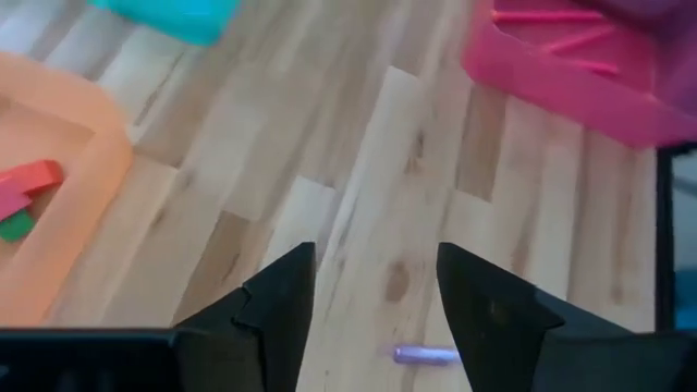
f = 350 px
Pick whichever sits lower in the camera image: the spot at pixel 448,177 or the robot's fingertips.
In the camera image, the robot's fingertips appear lower than the spot at pixel 448,177.
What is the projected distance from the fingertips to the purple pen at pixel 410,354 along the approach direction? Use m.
0.120 m more.
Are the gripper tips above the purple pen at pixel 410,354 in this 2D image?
Yes.
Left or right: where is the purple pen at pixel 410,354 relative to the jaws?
I'd say right.
